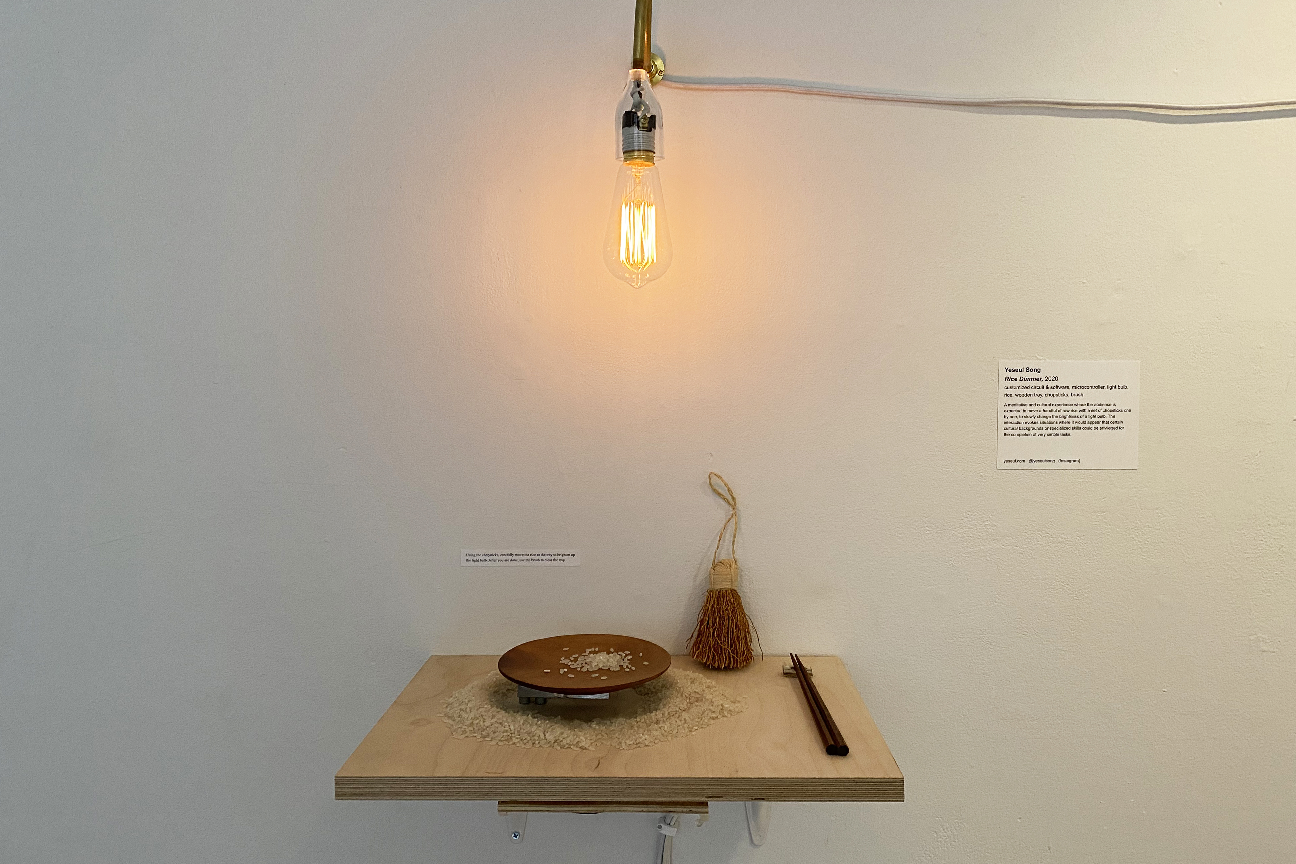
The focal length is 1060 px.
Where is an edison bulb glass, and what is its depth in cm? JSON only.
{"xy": [636, 227], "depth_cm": 104.1}
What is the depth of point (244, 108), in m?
1.119
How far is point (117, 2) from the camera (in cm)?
111.2
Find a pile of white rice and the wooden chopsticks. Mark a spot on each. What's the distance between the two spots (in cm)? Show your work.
Pile of white rice: pixel (579, 733), depth ≈ 94.9 cm
Wooden chopsticks: pixel (819, 711), depth ≈ 97.9 cm
Gap across the image ≈ 21.9 cm
Depth gap = 97.9 - 94.9 = 3.0 cm
Distance = √(gap across the image² + depth gap²) = √(21.9² + 3.0²) = 22.1 cm
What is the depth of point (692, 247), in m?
1.116
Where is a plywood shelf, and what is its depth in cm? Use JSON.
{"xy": [644, 772], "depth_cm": 89.1}
